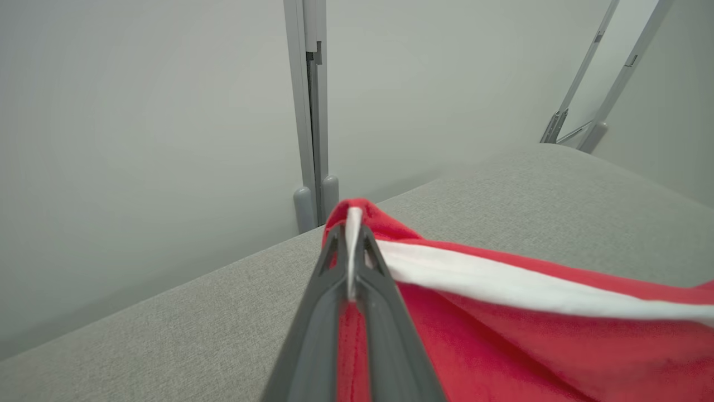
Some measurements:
From the camera's viewpoint, is the point at [298, 79] closer in than the point at [97, 377]? Answer yes or no. Answer: No.
From the camera's viewpoint, is the point at [117, 94] closer in than the point at [453, 26]? Answer yes or no. Answer: Yes.
From the camera's viewpoint, is the point at [225, 278] closer in than the point at [213, 74]? Answer yes or no. Answer: Yes.
What is the distance between the camera and the point at [151, 330] (millimetres)? Tell me briefly. Answer: Estimated at 222 millimetres.
how far the point at [298, 79] from the point at [213, 74]
Measure in millimetres. Tell me briefly. Answer: Just about 129 millimetres.
How far is it from the point at [225, 278] over to the point at [453, 26] (millimetres)? Tell me briefly. Answer: I'd say 614 millimetres.
distance the point at [151, 330] and the point at [117, 94]
Measure in millimetres. Tell me briefly. Answer: About 278 millimetres apart.
